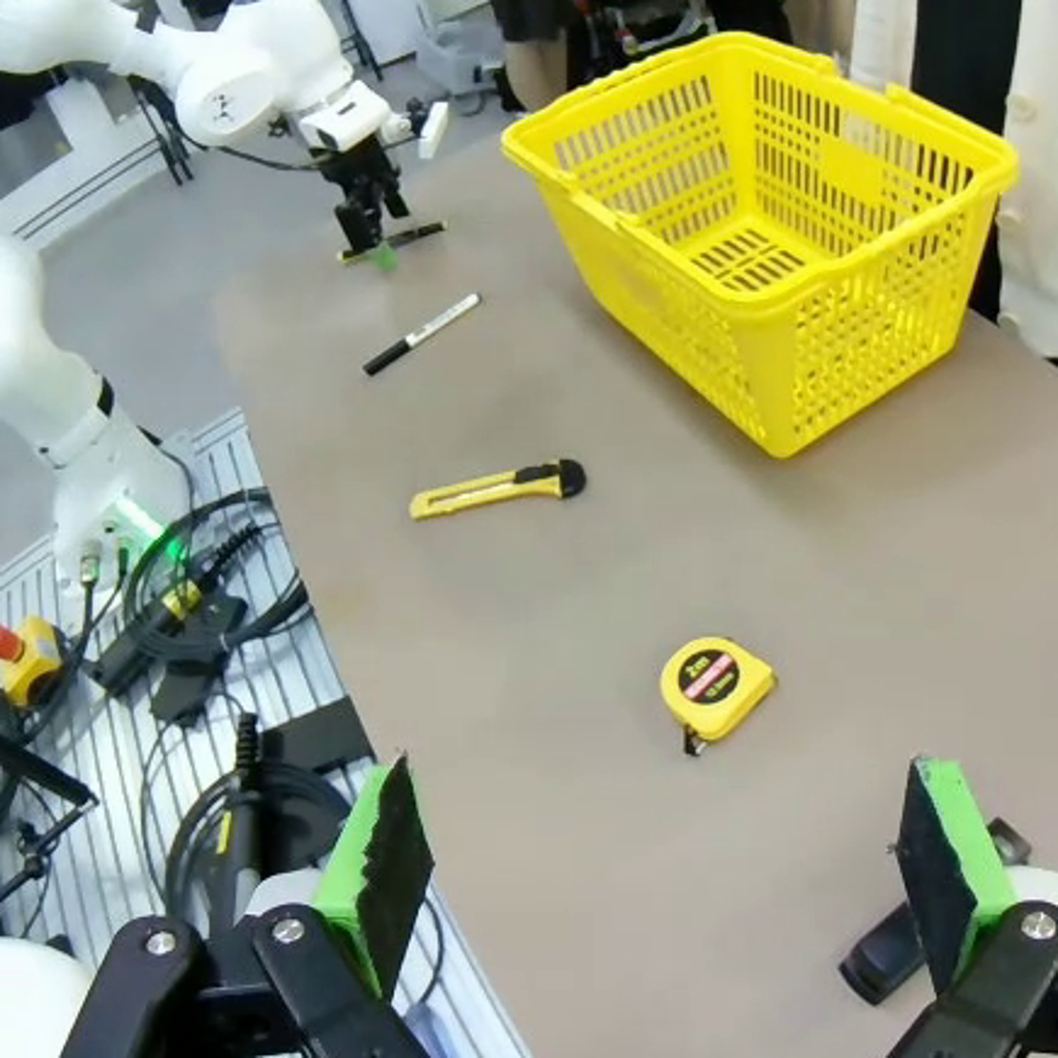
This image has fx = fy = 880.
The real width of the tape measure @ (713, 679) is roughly 60 mm.
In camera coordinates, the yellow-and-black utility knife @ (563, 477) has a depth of 677 mm.
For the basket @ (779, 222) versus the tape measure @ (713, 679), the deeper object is the basket.
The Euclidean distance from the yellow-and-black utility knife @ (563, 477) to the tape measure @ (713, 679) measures 220 mm.
